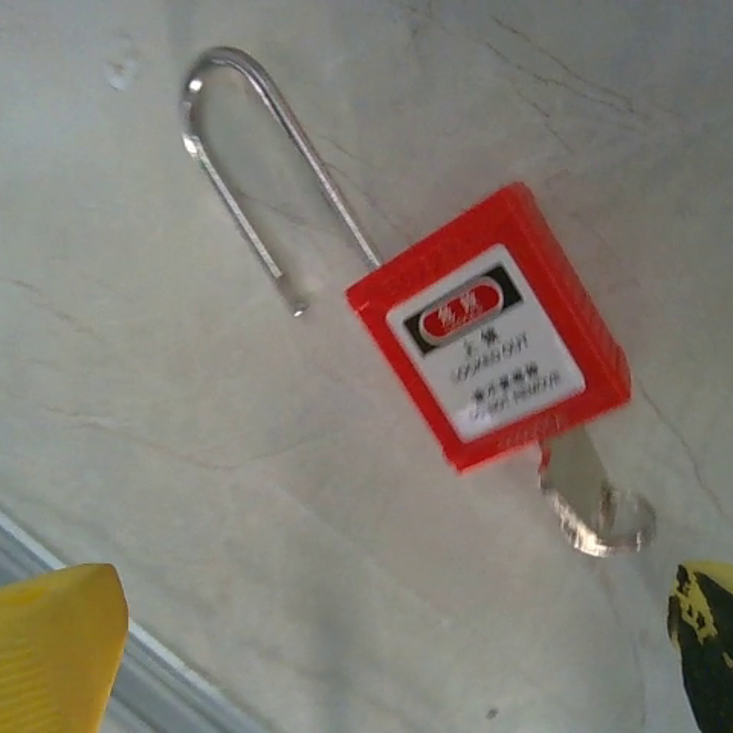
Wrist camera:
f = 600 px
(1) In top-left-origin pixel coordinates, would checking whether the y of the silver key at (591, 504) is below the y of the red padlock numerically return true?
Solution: No
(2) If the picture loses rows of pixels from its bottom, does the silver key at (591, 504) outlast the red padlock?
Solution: No
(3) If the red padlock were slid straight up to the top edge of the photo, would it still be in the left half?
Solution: No
